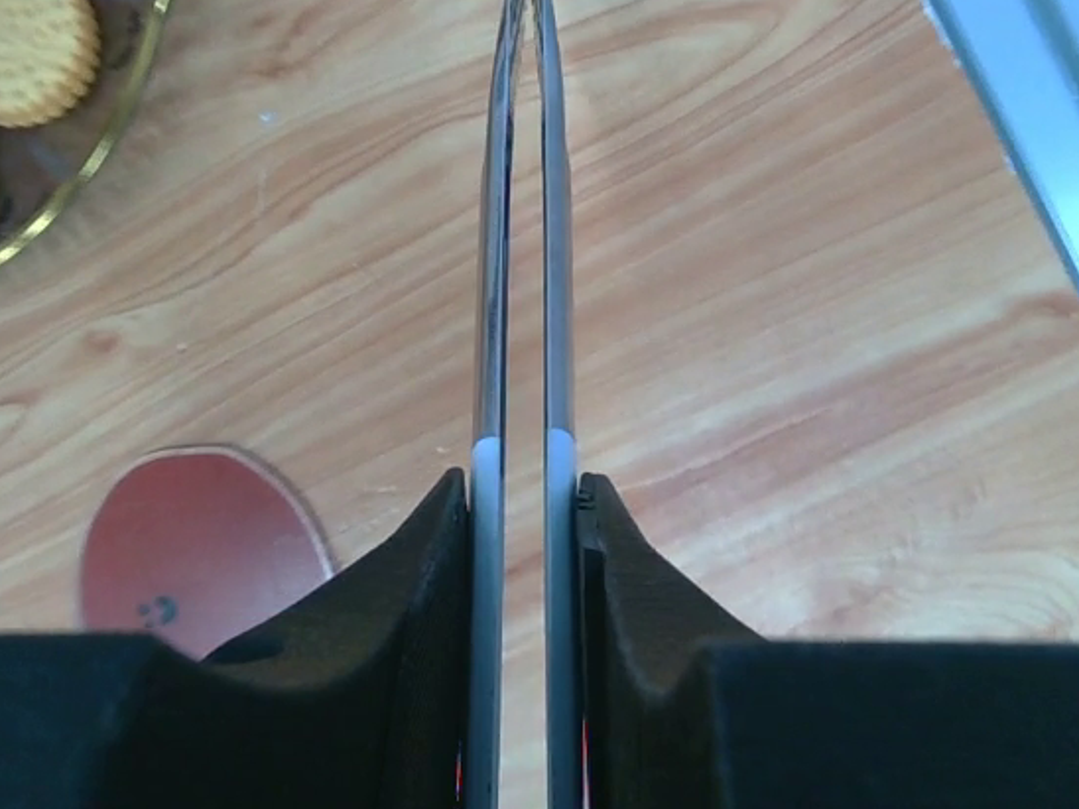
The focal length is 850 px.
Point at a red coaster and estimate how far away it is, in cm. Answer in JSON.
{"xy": [205, 558], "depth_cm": 24.9}
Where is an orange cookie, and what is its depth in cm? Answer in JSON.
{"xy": [6, 18], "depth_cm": 23.7}
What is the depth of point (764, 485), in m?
0.24
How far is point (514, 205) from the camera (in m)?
0.24
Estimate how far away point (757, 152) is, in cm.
24.3
